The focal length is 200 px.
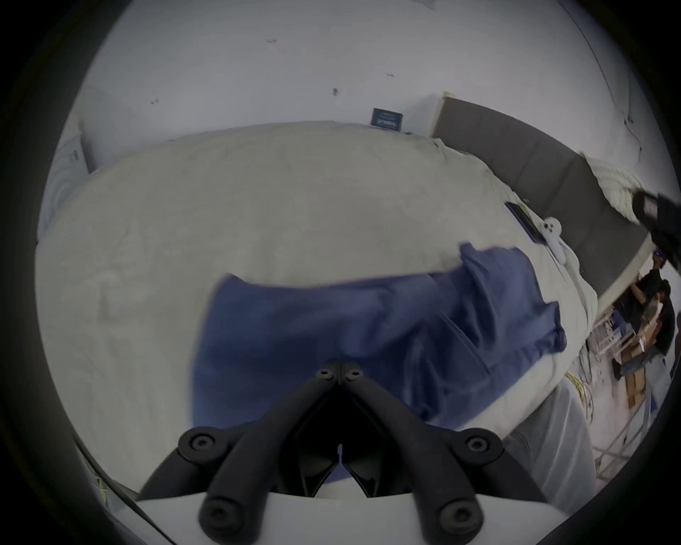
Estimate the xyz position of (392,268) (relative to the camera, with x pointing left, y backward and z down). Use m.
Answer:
(-0.059, -0.228, -0.005)

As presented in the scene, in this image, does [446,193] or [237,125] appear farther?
[237,125]

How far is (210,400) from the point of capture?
108 mm

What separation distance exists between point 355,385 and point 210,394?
4.54 inches

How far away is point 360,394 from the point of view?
2.91 inches

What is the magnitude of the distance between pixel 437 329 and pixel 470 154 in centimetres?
87.4

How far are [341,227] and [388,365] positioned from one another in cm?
17.8

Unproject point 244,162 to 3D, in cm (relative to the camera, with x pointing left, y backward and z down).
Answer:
(20.9, -36.0, -23.9)

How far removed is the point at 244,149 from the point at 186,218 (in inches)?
12.17

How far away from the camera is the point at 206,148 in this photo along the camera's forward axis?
1.405 feet

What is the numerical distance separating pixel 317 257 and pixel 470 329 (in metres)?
0.173

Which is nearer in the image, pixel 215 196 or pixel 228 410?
pixel 228 410

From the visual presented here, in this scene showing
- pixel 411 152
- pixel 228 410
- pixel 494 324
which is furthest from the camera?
pixel 411 152

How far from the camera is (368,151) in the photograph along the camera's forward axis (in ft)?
1.596

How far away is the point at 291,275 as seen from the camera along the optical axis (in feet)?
0.654

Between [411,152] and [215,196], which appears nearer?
[215,196]

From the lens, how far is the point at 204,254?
0.197m

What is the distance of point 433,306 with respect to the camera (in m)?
0.165

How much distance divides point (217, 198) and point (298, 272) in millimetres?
203

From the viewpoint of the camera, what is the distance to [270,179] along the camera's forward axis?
316 millimetres

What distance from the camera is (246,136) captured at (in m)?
0.516

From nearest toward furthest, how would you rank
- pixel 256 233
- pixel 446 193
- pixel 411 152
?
pixel 256 233 → pixel 446 193 → pixel 411 152

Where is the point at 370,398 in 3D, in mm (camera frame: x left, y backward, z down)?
(-12, -71, 51)
